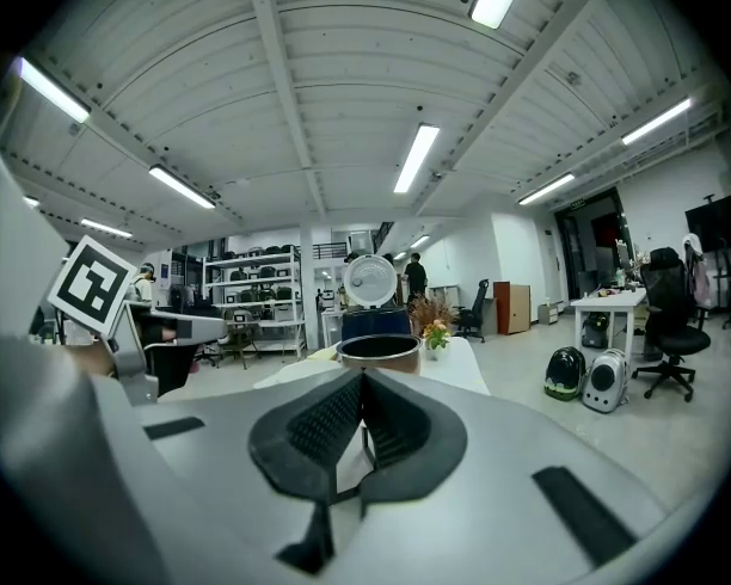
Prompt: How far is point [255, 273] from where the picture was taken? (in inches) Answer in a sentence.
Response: In this image, the depth of point [255, 273] is roughly 126.7 in.

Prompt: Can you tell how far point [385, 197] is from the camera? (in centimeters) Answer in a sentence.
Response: Point [385, 197] has a depth from the camera of 326.5 cm.

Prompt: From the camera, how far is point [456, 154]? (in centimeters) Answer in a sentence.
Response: The distance from the camera to point [456, 154] is 190.7 cm.

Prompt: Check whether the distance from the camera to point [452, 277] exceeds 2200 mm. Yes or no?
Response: Yes

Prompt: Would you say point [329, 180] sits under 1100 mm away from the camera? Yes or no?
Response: No

